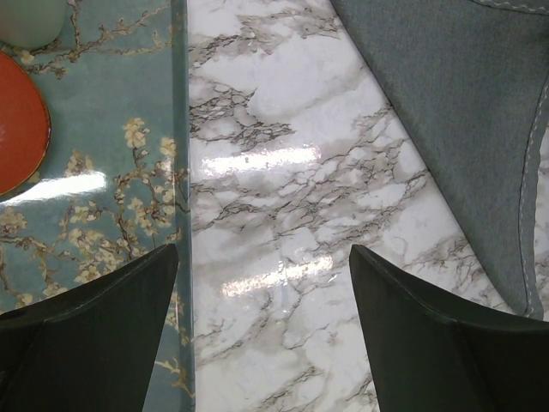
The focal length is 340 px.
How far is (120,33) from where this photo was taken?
281 millimetres

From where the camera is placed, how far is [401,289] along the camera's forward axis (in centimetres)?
9.3

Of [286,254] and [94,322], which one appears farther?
[286,254]

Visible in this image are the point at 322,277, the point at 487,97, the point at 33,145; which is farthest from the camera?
the point at 487,97

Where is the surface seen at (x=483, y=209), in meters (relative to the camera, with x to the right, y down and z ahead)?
(0.291, -0.002, 0.469)

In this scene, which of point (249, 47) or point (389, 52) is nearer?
point (249, 47)

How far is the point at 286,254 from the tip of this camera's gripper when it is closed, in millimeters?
208

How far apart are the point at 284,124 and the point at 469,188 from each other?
0.932 feet

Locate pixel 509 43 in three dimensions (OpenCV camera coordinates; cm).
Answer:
(33.5, -24.1, 48.0)

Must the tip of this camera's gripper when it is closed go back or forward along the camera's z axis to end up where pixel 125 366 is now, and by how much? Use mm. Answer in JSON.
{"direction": "back", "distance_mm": 49}

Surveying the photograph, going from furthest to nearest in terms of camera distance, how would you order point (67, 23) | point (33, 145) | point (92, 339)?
point (67, 23), point (33, 145), point (92, 339)

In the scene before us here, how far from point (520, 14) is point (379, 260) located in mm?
570

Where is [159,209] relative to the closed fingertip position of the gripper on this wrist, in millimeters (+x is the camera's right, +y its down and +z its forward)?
(-98, -19, 149)

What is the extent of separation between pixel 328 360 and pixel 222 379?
0.404 ft

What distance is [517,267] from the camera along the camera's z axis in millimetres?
496

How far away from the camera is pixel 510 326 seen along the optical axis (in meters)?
0.063

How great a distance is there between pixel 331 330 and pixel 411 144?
24.5 cm

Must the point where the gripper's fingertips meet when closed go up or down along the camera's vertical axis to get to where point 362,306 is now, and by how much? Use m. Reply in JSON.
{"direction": "down", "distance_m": 0.020}

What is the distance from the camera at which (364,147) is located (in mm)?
389

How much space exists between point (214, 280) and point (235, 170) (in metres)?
0.109

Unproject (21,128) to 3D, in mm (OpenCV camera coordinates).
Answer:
(-184, -59, 239)

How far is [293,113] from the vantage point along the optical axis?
1.155 feet

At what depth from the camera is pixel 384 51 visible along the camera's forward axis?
0.392m

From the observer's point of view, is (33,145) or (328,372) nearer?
(33,145)

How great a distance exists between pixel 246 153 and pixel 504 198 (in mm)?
397

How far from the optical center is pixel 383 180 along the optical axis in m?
0.402

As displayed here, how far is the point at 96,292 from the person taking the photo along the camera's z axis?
9.1 centimetres
